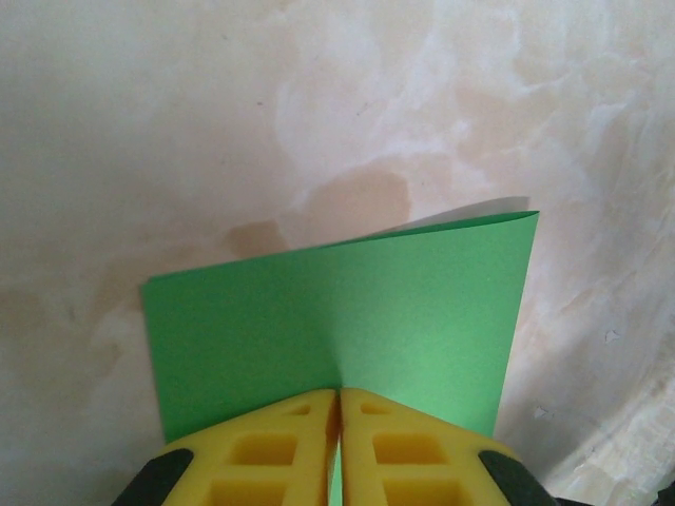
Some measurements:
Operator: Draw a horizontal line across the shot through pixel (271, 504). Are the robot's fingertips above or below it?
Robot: above
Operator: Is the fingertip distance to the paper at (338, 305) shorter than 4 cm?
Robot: yep
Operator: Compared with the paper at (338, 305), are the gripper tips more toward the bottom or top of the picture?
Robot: bottom
